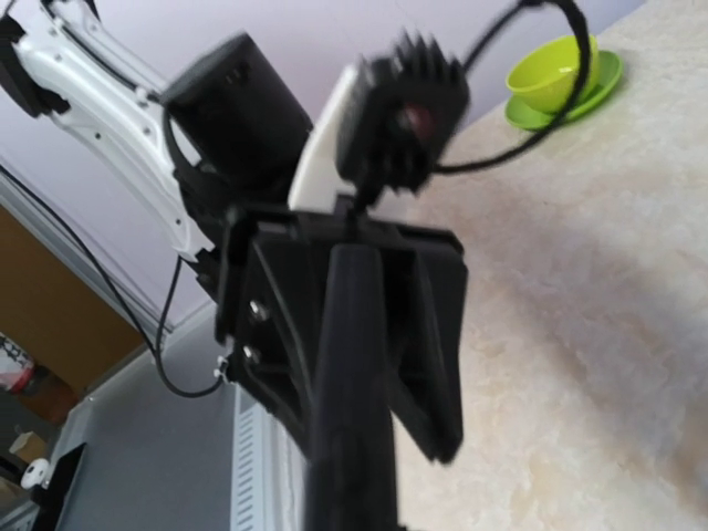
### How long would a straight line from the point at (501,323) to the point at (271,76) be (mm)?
276 mm

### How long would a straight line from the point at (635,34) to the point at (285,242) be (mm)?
646 mm

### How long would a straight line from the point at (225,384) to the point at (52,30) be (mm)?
423 mm

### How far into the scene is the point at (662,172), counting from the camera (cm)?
44.2 cm

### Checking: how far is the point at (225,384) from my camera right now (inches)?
25.3 in

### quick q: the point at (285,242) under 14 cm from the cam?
no

